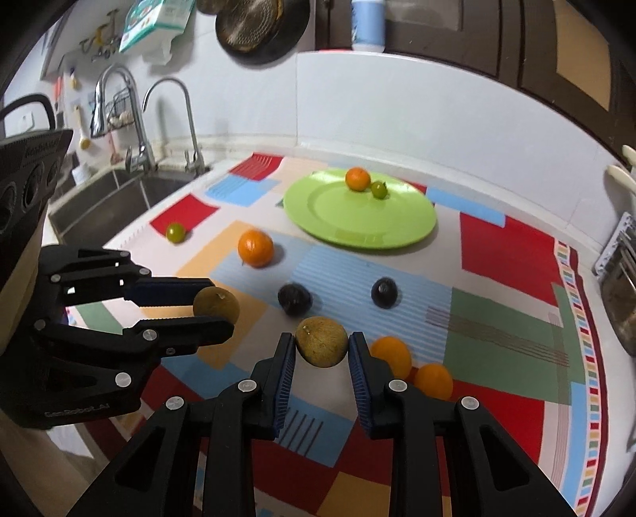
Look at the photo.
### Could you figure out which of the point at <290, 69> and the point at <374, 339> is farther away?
The point at <290, 69>

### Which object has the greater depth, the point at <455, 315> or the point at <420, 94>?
The point at <420, 94>

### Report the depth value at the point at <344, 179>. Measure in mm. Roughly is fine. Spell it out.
Three hundred ninety millimetres

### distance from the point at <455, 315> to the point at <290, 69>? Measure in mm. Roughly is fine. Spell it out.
Four hundred eighty-eight millimetres

